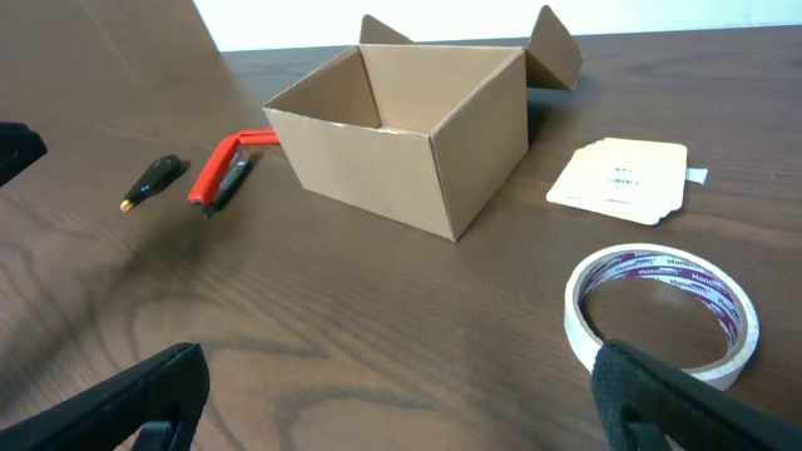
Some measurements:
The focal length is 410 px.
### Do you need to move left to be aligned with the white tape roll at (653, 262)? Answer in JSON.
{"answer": false}

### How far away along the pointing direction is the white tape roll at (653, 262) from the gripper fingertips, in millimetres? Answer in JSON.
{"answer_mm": 141}

